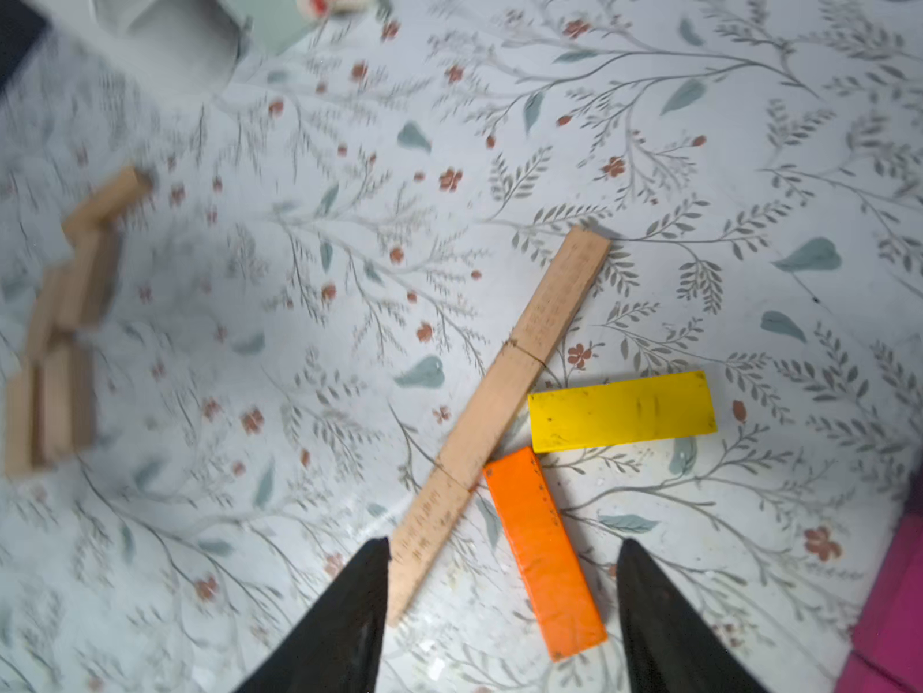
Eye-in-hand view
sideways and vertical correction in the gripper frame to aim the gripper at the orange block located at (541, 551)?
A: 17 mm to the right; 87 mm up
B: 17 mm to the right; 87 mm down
B
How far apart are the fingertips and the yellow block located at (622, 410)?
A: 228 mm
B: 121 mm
B
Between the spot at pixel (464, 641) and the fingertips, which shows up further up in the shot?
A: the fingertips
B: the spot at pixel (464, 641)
A
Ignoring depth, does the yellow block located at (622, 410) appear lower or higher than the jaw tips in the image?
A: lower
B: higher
B
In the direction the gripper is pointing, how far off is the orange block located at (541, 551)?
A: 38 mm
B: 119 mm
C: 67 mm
C
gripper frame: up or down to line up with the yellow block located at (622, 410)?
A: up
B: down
B
